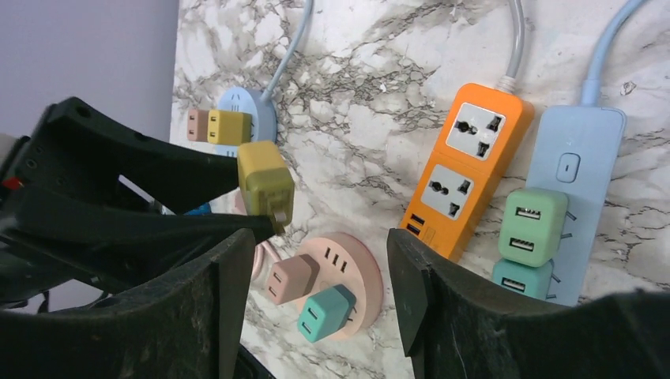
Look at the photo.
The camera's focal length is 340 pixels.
**Question:** hey, in this photo is the orange power strip on the left or right side of the teal cube-shaped plug adapter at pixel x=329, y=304?
**Answer:** right

**Question:** To reach the orange power strip in this image, which way should the teal cube-shaped plug adapter go vertically?
**Answer:** up

